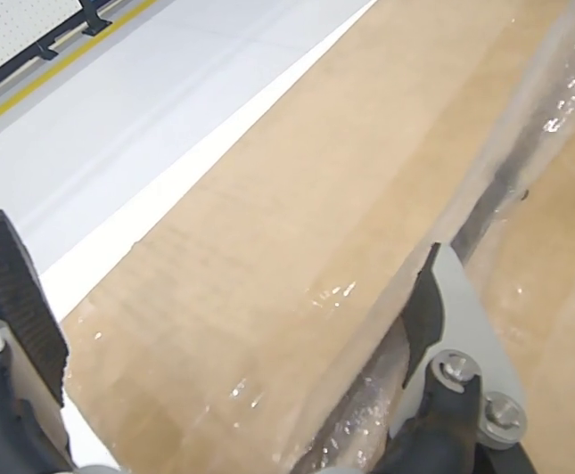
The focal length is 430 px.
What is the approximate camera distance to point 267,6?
191.2 cm

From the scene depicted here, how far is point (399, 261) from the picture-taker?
0.485 feet

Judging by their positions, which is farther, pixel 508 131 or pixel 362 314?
pixel 508 131

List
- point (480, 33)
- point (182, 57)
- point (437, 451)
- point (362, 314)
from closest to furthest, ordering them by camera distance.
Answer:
point (437, 451)
point (362, 314)
point (480, 33)
point (182, 57)

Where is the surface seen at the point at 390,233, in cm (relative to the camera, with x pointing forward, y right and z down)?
(15.7, 3.5, -0.1)

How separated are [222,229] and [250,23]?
1.915m

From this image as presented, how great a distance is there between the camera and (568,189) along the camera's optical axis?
0.562ft

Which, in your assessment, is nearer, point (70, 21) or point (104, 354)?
point (104, 354)

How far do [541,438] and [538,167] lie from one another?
98mm

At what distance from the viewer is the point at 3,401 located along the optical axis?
6.9 cm

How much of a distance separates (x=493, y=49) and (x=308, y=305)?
5.88 inches

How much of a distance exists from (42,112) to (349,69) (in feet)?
6.491

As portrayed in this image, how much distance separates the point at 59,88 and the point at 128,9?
0.706m

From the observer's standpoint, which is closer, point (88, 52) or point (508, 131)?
point (508, 131)

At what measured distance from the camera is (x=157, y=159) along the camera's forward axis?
143.6 cm

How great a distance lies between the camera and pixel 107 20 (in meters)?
2.187

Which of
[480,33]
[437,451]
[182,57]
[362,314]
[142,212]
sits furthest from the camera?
[182,57]

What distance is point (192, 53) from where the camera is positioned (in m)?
1.801

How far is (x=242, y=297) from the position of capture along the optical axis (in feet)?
0.535

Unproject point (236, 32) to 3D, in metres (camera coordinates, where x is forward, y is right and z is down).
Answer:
(1.829, -0.218, -0.901)

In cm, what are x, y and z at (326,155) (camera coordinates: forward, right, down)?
(19.8, 1.8, -3.7)

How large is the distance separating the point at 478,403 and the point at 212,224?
0.129m

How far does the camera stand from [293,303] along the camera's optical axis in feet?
0.516
